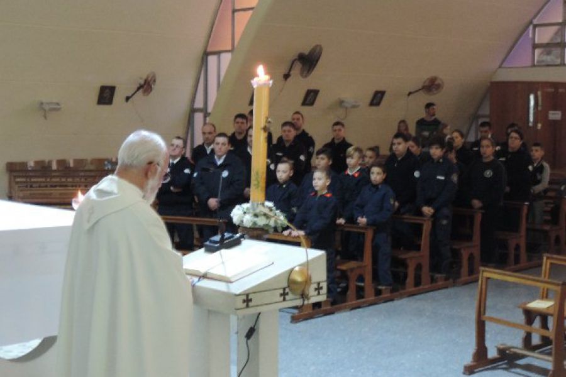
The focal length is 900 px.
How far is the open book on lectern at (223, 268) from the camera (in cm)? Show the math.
Edge pixels: (186, 263), (264, 268)
Real size ≈ 31.5 cm
Size in pixels = √((264 − 186)² + (268 − 263)²) = 78 px
Distance from the camera = focal length × real size / size in pixels = 900 × 31.5 / 78 = 363.5 cm
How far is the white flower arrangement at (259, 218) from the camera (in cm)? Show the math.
Edge pixels: (230, 213), (289, 223)
Real size ≈ 27.7 cm
Size in pixels = √((289 − 230)² + (223 − 213)²) = 60 px
Distance from the camera = focal length × real size / size in pixels = 900 × 27.7 / 60 = 415.5 cm
